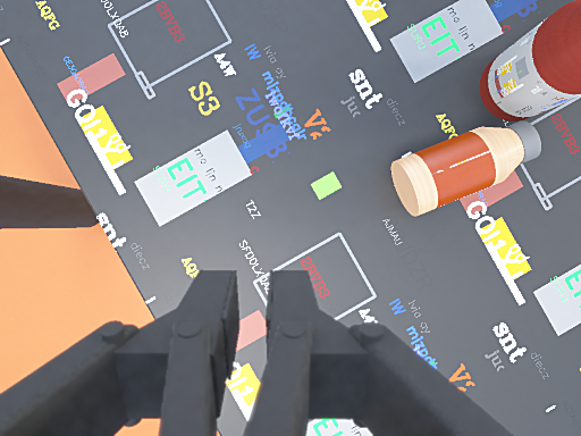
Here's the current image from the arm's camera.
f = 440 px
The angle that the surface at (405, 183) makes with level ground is 89°.
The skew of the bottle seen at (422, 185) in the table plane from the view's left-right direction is 22°.
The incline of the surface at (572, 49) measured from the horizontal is 59°.
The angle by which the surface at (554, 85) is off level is 90°.
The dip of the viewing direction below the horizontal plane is 88°.
